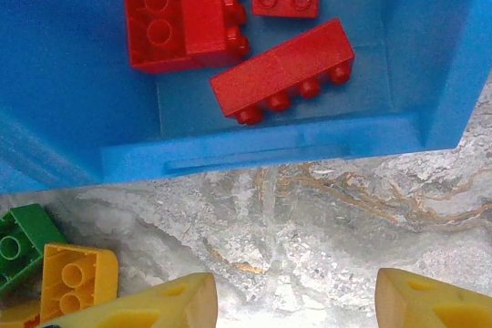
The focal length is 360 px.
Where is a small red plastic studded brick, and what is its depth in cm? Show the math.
Location: (294, 68)
Edge pixels: (221, 106), (350, 45)
Apparent size = sqrt((350 - 221)**2 + (106 - 45)**2) = 143 px
Physical size ~ 6.3 cm
Distance from the camera = focal length * physical size / apparent size = 360 * 6.3 / 143 = 15.9 cm
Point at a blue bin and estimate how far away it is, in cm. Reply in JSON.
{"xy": [428, 5], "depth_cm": 10.6}
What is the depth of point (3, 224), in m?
0.194
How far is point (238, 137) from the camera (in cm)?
13.8
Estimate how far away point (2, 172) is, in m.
0.147
